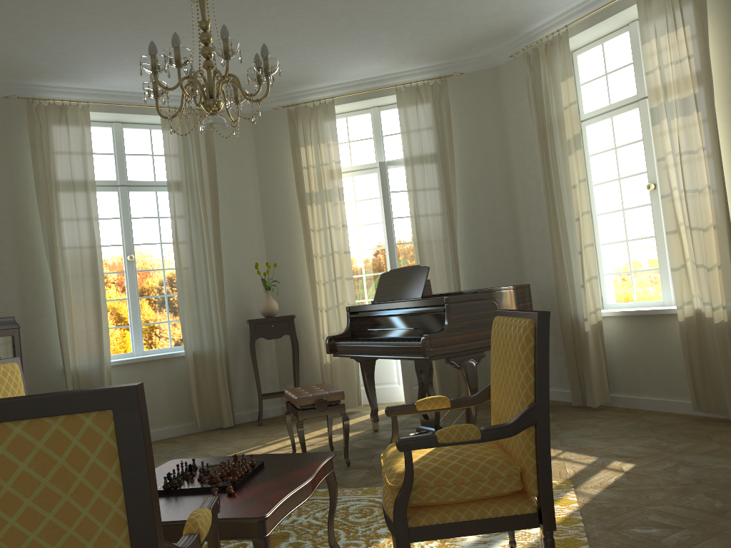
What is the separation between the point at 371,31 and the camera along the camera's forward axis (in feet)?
18.7

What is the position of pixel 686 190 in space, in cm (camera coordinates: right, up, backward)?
(244, 64, -482)

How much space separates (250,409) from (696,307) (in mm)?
4555

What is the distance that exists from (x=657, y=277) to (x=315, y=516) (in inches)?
149

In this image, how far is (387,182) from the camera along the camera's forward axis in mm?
6962

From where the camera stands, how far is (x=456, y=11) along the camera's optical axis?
5.48 metres

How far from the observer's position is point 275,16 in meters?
5.21

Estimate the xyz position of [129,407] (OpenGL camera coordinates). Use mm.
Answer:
(-448, -254, -1201)

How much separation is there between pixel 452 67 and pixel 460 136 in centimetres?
74

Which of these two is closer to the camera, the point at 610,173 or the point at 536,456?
the point at 536,456

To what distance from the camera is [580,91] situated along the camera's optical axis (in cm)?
615

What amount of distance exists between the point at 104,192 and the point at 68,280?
116 cm

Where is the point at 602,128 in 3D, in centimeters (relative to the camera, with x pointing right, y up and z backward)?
(225, 138, -599)

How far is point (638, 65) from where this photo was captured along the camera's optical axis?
559 centimetres

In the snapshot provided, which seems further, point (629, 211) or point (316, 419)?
point (316, 419)

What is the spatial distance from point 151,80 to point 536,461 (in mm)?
2461

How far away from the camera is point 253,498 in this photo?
2.41 metres

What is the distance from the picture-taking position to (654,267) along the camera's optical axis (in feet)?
18.5

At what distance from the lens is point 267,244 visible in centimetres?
728

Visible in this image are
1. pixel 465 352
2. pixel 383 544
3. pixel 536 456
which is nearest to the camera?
pixel 536 456

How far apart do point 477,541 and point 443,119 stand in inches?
183

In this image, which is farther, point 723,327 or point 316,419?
point 316,419

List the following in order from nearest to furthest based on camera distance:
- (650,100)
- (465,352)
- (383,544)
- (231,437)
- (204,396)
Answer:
(383,544) < (465,352) < (650,100) < (231,437) < (204,396)
